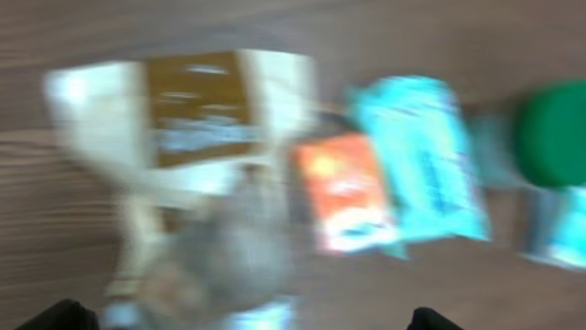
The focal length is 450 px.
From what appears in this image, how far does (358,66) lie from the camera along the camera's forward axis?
33.2cm

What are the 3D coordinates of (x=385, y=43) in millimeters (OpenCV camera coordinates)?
(67, -90, 339)

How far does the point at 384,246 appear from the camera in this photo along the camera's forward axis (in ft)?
1.090

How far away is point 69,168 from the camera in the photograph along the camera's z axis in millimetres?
276

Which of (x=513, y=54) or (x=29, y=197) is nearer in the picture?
(x=29, y=197)

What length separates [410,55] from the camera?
34.4cm

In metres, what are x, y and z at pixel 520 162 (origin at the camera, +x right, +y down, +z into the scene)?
(0.135, -0.001, 0.280)

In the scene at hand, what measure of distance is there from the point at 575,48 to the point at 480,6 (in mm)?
90

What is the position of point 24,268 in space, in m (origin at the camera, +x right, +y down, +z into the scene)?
(-0.171, 0.066, 0.267)

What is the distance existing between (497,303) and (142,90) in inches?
11.95

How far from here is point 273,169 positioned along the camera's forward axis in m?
0.284

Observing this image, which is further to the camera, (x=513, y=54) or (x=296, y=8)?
(x=513, y=54)

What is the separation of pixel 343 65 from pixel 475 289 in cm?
19.6

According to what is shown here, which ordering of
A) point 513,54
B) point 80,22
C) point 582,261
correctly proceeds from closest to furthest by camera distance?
point 80,22
point 582,261
point 513,54

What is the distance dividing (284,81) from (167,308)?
5.98 inches

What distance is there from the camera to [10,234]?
0.869 feet

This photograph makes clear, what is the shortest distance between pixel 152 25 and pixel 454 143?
0.220 metres

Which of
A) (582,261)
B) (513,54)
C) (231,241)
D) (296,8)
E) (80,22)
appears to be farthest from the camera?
(513,54)

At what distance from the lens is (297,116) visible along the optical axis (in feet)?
0.912

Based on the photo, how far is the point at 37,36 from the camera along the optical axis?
0.273 m

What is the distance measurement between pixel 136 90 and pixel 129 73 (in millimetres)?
11

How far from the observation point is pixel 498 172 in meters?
0.306
